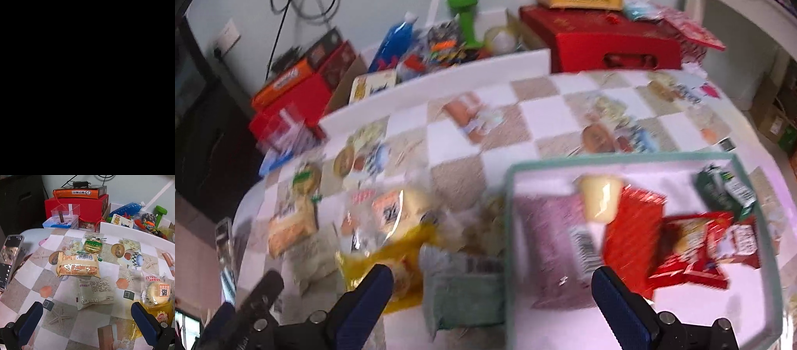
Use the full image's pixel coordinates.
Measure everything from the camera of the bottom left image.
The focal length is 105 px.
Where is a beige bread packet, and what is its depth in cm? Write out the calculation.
Position in the image: (78, 266)
Opposite edges: (56, 264), (98, 265)
Size in pixels = √((98 − 56)² + (265 − 264)²) = 42 px
Actual size ≈ 9.6 cm
Distance from the camera = focal length × actual size ÷ size in pixels = 105 × 9.6 ÷ 42 = 24.0 cm
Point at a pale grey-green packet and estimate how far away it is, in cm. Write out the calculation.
Position in the image: (95, 292)
Opposite edges: (76, 295), (111, 289)
Size in pixels = √((111 − 76)² + (295 − 289)²) = 36 px
Actual size ≈ 7.3 cm
Distance from the camera = focal length × actual size ÷ size in pixels = 105 × 7.3 ÷ 36 = 21.3 cm
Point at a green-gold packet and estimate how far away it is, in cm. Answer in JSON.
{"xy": [92, 245], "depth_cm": 27.1}
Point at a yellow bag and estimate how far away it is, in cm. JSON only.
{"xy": [161, 315], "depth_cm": 14.3}
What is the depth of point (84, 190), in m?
0.358
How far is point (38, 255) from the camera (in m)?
0.276
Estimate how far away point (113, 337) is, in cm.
16.3
